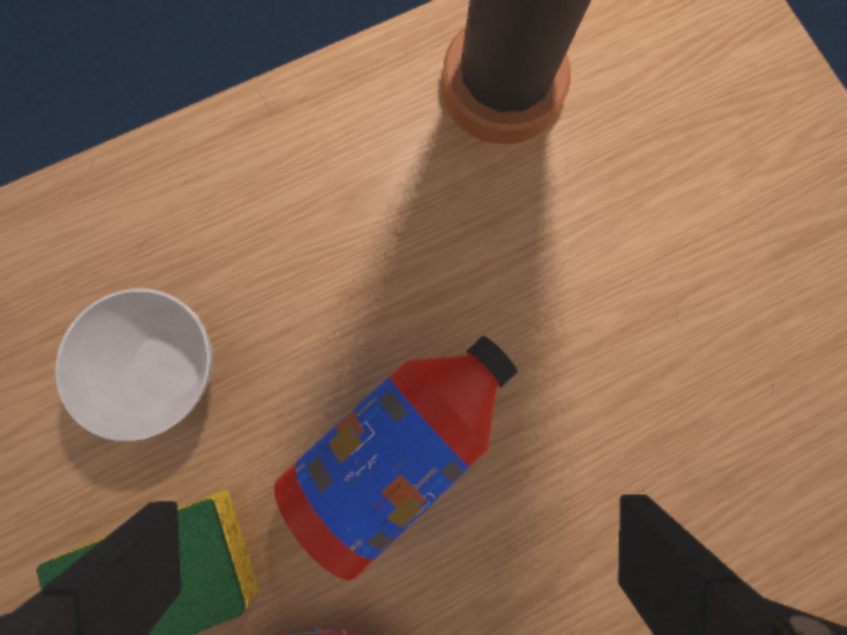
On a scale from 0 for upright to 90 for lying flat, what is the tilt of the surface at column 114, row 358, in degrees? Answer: 36 degrees
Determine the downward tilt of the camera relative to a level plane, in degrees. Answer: 82 degrees
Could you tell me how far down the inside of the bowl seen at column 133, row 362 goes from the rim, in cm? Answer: 3.6 cm
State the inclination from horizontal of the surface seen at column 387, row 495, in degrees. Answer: 17 degrees
